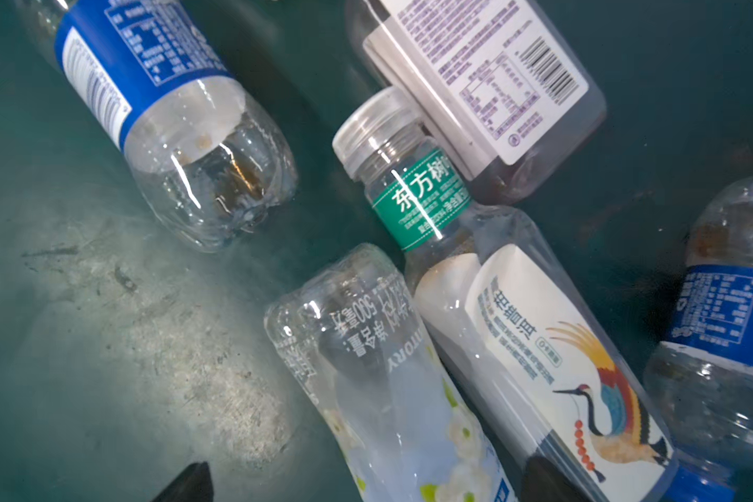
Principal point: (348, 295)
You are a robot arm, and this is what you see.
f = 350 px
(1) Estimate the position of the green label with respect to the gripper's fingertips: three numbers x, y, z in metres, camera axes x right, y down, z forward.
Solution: (0.031, -0.081, 0.053)
